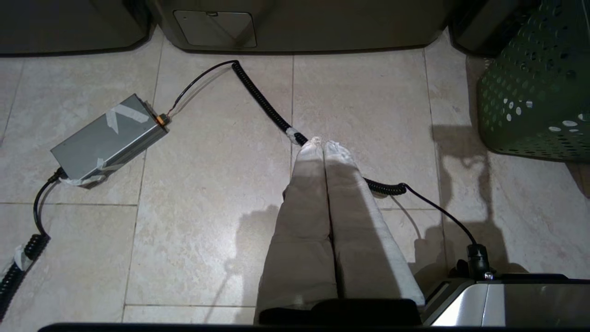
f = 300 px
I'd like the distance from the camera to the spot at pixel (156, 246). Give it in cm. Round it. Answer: 63 cm
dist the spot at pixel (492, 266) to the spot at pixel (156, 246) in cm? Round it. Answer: 71 cm
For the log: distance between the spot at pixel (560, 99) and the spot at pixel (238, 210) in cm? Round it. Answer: 60 cm
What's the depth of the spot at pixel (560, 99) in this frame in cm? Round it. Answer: 46 cm
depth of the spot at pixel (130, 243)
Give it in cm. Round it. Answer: 64 cm
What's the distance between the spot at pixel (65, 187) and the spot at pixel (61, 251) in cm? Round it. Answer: 14 cm
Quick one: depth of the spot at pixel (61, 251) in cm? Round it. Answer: 63 cm
